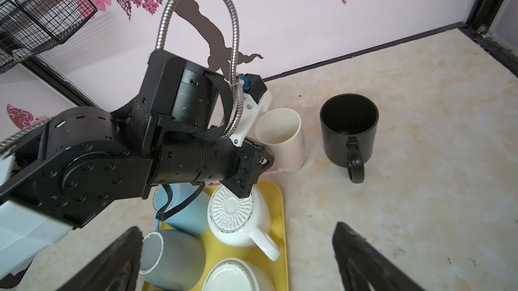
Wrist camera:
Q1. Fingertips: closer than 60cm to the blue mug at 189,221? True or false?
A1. True

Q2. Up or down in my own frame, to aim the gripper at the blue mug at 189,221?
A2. Down

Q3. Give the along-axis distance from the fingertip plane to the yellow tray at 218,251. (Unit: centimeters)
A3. 15.7cm

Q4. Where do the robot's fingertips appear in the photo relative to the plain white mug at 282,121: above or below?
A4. Below

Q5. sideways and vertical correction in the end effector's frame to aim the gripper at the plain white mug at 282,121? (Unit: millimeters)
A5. Right: 90mm, down: 73mm

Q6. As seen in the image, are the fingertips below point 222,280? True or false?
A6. False

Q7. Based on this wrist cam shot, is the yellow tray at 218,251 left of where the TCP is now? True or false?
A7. True

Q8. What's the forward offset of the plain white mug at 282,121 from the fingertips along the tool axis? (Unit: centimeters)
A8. 26.7cm

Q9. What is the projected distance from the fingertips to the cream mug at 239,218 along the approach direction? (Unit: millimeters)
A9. 133mm

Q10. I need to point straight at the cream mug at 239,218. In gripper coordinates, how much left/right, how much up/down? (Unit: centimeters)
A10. Right: 0.7cm, down: 15.5cm

